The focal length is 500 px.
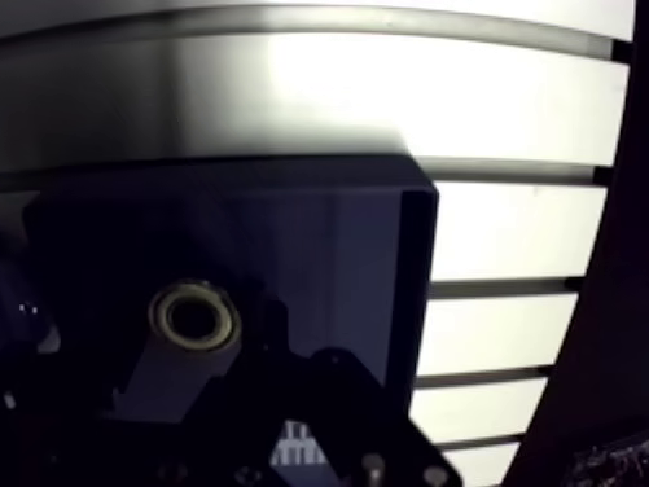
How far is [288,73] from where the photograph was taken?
14.9cm

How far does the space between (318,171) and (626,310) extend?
1697mm

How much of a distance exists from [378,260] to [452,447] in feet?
0.44

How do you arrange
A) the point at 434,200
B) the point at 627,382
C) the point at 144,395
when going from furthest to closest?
the point at 627,382, the point at 144,395, the point at 434,200

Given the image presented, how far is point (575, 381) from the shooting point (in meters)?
1.60

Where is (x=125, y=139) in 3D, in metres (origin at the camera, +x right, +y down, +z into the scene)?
(-0.066, -0.035, 0.154)

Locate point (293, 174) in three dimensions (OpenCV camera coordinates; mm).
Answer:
(-9, -20, 145)

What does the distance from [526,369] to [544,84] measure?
13.8cm

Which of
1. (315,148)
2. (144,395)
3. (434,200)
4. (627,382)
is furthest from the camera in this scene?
(627,382)

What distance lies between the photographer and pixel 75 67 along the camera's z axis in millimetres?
141

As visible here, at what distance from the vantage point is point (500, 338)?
0.680ft

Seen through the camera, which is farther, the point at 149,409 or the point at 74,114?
the point at 149,409

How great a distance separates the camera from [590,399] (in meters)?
1.66

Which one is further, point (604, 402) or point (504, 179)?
point (604, 402)

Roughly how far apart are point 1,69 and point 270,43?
9.4 cm

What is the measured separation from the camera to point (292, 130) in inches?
6.21

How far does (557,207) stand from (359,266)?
82 mm

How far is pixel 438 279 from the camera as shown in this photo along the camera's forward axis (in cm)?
19.0

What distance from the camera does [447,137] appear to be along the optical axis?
16.3 cm

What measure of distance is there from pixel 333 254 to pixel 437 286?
0.05 m

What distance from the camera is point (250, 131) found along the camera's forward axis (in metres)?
0.16

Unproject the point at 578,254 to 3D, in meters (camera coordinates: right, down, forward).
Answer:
(0.107, 0.004, 0.190)

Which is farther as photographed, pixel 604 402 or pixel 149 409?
pixel 604 402
